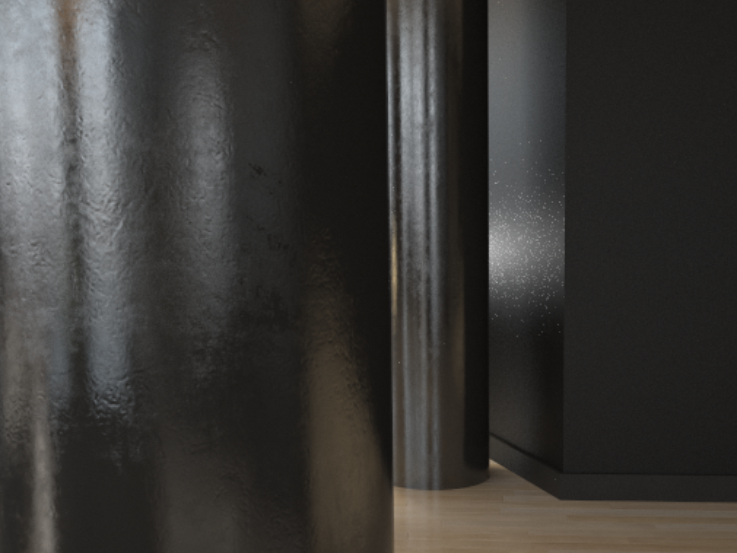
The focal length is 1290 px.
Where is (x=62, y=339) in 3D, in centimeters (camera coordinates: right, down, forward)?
(-49, 10, 204)

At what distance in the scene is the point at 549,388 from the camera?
6.01m

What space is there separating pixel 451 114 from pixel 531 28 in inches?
22.1

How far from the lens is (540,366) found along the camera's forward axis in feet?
20.0

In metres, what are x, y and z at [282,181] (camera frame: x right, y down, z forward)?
(-0.15, -0.16, 2.17)

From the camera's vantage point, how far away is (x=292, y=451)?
222cm

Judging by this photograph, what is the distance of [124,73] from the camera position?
6.62 ft

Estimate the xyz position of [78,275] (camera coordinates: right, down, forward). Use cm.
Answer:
(-46, 0, 203)

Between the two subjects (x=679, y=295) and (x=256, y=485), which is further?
(x=679, y=295)

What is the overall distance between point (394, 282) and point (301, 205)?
3.87 m

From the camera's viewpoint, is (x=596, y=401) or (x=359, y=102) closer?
(x=359, y=102)

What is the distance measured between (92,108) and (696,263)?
4.19 metres

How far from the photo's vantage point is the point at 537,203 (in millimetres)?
6053

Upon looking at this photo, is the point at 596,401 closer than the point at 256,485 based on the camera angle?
No

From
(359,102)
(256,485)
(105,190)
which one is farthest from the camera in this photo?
(359,102)

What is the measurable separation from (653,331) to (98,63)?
419 centimetres

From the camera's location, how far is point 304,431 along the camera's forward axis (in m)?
2.23

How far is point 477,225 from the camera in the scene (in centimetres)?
606

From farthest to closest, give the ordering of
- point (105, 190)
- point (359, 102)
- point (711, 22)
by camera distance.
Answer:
point (711, 22)
point (359, 102)
point (105, 190)

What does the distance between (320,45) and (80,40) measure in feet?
1.39

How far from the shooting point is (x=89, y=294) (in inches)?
80.2

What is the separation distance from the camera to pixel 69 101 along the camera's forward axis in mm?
2005

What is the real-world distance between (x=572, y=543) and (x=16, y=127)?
376 cm
